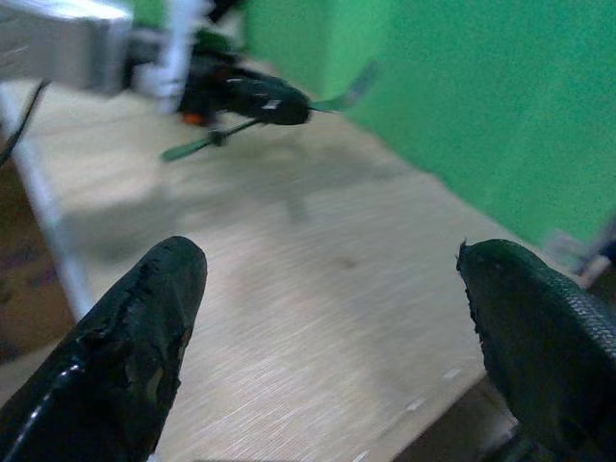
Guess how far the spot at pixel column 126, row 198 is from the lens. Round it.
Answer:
Seen from the camera, the spot at pixel column 126, row 198 lies at a depth of 32 cm.
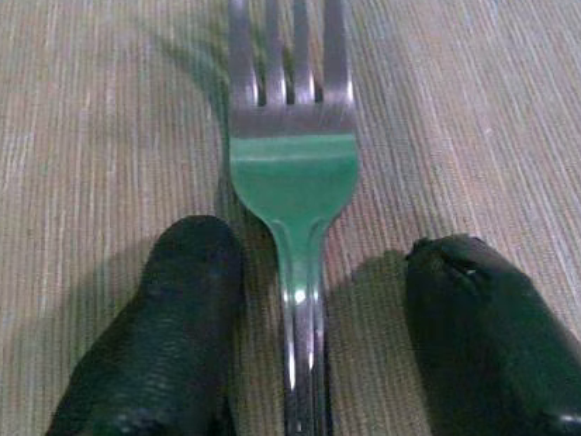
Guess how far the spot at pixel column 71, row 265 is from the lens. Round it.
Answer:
Seen from the camera, the spot at pixel column 71, row 265 lies at a depth of 11 cm.
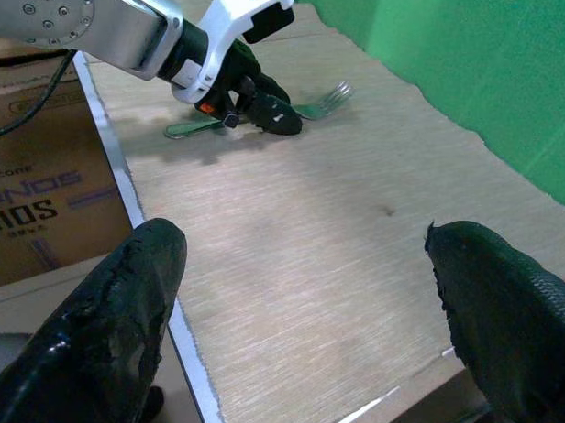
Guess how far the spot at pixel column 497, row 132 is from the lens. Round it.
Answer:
Seen from the camera, the spot at pixel column 497, row 132 lies at a depth of 37 cm.
